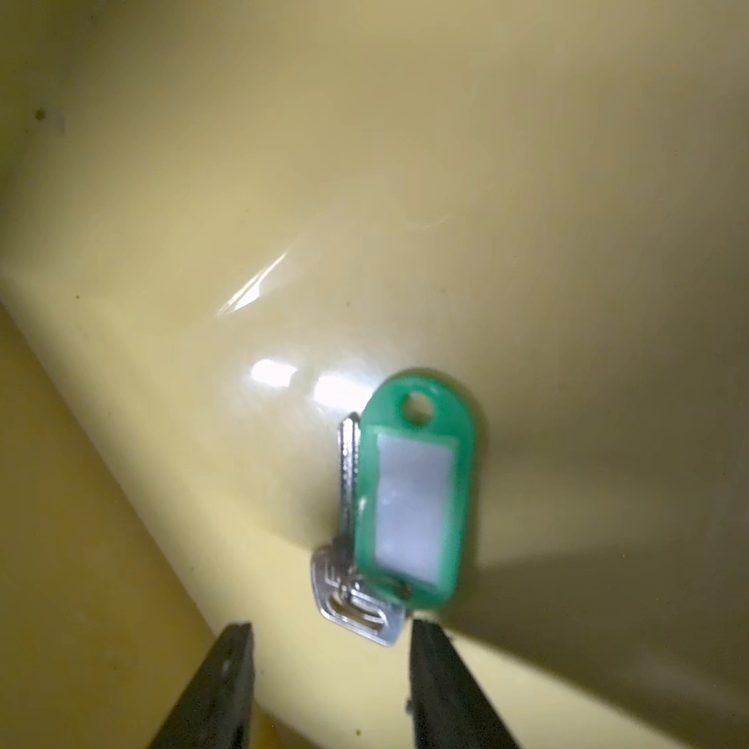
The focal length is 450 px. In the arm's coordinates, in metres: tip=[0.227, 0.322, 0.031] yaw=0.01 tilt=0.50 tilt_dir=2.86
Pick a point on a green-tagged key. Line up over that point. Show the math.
Green-tagged key: at (414, 495)
Going straight down, the gripper lands at: (347, 604)
Offset right in the picture ≈ 0.014 m
Offset up in the picture ≈ 0.031 m
Picture right, in the arm's axes = (cos(yaw), sin(yaw)) = (cos(0.01), sin(0.01)) = (1.000, 0.010)
Picture up, in the arm's axes = (-sin(yaw), cos(yaw)) = (-0.010, 1.000)
Move = offset right × picture right + offset up × picture up = 0.014 × (1.000, 0.010) + 0.031 × (-0.010, 1.000) = (0.014, 0.031) m
New position = tip + move = (0.227, 0.322) + (0.014, 0.031) = (0.241, 0.353) m
Distance to move = √(0.014² + 0.031²) = 0.034 m
Lined up before the move (within 0.02 m)? 0.034 ≥ 0.02, so no
